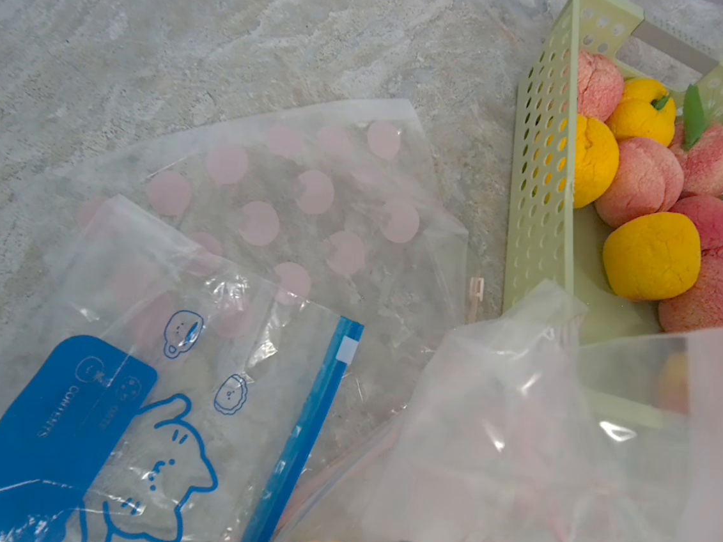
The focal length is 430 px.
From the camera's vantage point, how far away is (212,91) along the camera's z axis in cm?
30.2

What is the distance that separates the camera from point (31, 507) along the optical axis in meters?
0.200

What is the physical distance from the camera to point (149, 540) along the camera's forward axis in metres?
0.211

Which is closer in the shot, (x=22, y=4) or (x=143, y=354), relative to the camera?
(x=143, y=354)

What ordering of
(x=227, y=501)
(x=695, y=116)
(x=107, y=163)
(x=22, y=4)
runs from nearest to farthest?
1. (x=227, y=501)
2. (x=107, y=163)
3. (x=22, y=4)
4. (x=695, y=116)

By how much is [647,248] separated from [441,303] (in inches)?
6.27

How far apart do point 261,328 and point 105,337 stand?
0.079m

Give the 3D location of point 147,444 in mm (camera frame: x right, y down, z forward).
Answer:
(-109, 85, 225)

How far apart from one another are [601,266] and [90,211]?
363mm

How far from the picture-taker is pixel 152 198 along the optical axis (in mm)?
267

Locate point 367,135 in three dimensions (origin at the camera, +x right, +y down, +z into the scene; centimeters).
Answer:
(0.6, -9.0, 32.1)

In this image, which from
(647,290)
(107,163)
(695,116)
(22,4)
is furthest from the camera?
(695,116)

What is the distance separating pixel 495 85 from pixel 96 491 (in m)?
0.391

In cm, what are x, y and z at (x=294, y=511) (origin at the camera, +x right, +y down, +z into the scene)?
(-3.6, 12.5, 23.0)

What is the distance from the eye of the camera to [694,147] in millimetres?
349

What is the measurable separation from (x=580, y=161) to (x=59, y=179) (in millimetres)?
330

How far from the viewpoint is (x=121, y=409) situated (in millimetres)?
222

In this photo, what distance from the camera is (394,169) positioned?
319 mm

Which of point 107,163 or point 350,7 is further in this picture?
point 350,7

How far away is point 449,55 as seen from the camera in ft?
1.235

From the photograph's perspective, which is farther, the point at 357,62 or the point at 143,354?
the point at 357,62

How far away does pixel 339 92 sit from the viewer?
33.0 cm

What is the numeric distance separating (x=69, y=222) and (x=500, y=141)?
30.8 cm
